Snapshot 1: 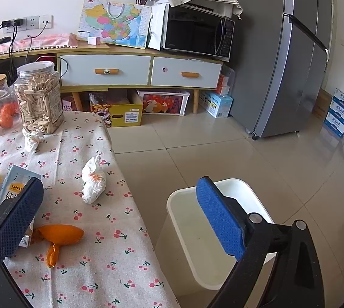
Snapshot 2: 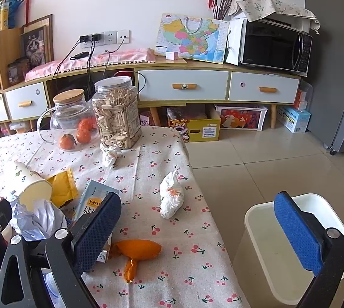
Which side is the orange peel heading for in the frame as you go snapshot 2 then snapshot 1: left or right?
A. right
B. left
B
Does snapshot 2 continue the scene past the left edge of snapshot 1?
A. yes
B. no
A
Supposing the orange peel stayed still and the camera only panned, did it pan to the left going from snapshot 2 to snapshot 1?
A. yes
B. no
B
